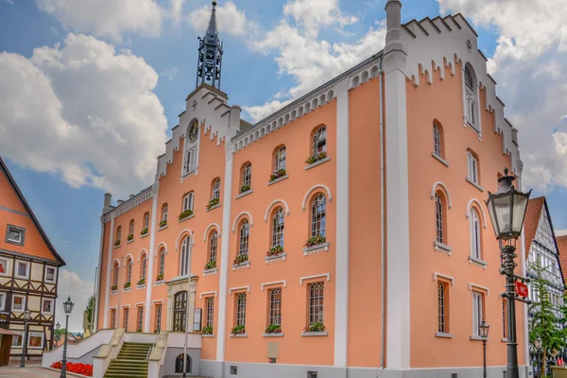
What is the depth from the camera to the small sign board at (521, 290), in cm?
976.2
